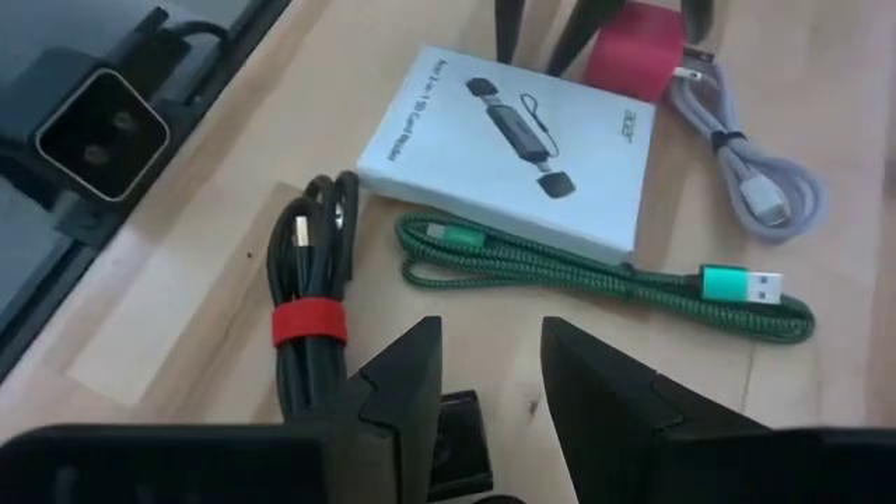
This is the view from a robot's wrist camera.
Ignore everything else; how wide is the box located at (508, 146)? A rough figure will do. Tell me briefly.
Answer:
The real width of the box located at (508, 146) is roughly 12 cm.
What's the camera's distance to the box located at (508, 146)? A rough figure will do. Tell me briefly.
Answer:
The camera sees the box located at (508, 146) at a depth of 20 cm.
